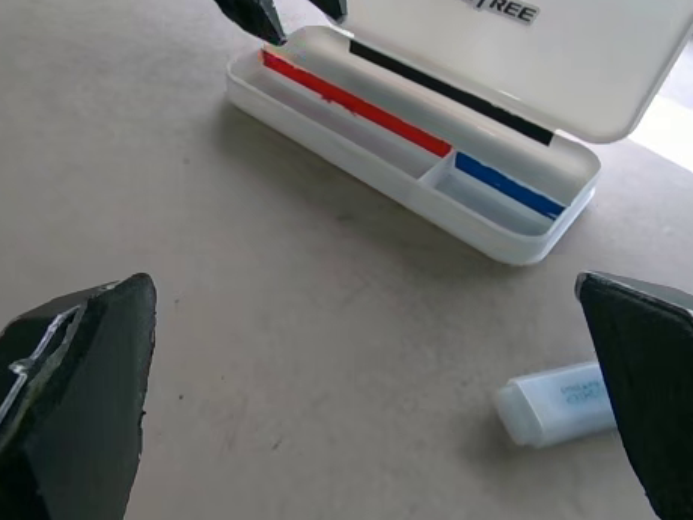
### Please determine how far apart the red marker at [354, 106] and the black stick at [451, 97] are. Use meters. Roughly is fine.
0.05 meters

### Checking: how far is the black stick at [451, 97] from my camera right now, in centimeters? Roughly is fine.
33 centimeters

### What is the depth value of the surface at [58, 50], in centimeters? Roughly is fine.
34 centimeters

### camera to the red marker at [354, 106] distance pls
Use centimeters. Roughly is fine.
33 centimeters

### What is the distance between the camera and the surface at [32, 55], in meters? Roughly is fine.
0.34 meters

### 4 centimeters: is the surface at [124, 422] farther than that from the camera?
Yes

